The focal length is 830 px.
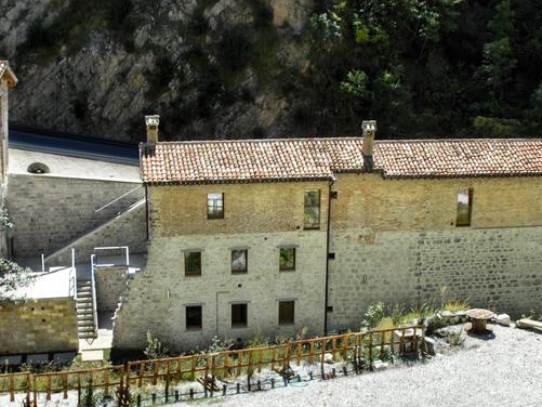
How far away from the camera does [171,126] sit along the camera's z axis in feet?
143

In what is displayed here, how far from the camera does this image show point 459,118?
47128mm

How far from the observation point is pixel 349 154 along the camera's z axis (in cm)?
2826

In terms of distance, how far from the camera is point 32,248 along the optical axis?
32616 mm

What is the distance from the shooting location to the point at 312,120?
44720mm

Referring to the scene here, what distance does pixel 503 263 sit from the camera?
2941cm

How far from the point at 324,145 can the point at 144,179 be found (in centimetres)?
641

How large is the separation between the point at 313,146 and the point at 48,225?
11.3 metres

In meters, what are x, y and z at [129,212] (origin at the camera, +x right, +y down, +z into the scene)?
(-5.22, 0.34, 30.50)

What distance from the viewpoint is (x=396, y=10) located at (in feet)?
153

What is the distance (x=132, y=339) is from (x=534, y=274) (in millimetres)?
14349

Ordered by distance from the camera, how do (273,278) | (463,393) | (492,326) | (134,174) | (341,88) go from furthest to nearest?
(341,88), (134,174), (273,278), (492,326), (463,393)

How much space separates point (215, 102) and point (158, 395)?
2581 cm

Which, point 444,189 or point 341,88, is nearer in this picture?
point 444,189

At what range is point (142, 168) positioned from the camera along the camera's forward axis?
88.4ft

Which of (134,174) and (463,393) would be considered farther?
(134,174)

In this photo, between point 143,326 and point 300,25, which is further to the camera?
point 300,25

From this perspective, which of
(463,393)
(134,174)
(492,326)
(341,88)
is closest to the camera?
(463,393)

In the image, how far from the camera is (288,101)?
44483 millimetres

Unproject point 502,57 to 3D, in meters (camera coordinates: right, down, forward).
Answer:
(13.00, -8.16, 47.04)

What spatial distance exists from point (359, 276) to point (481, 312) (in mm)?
5944

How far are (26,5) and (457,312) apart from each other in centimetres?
3094

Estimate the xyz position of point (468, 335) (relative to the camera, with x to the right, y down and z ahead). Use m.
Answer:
(5.55, 3.69, 23.24)
